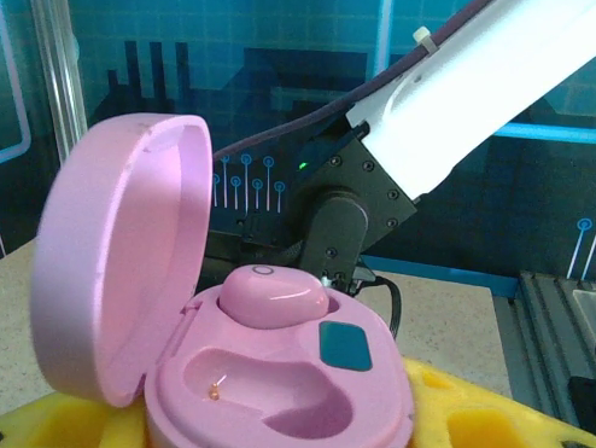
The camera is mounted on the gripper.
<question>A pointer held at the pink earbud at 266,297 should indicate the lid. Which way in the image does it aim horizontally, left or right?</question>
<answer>Left</answer>
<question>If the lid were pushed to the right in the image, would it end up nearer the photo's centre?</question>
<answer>Yes</answer>
